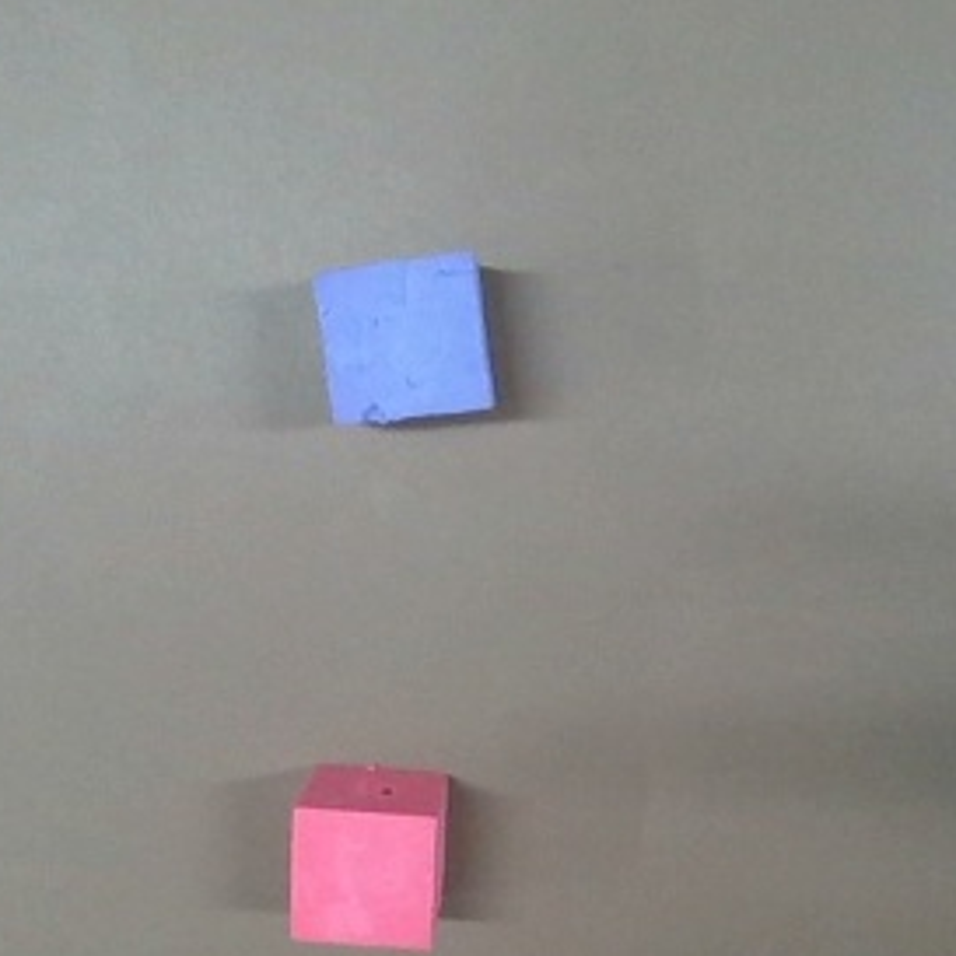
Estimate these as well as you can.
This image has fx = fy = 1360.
[request] how far apart the purple-blue cube at 404,344 and the pinkish-red cube at 369,852
Answer in meters.
[reply] It comes to 0.204 m.
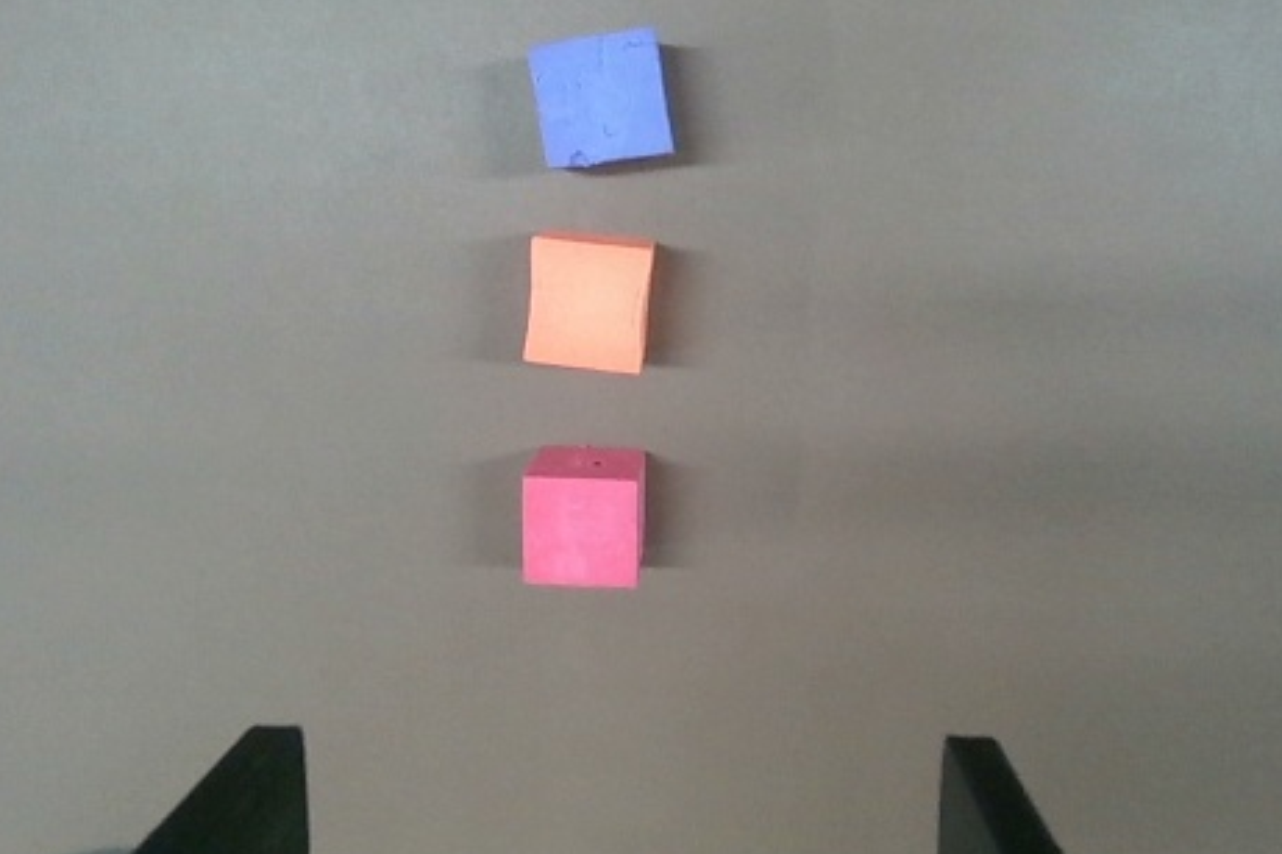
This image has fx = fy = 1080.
[request] how far apart the orange block at 588,301 and the purple-blue cube at 602,98
Answer in meters.
[reply] It comes to 0.098 m.
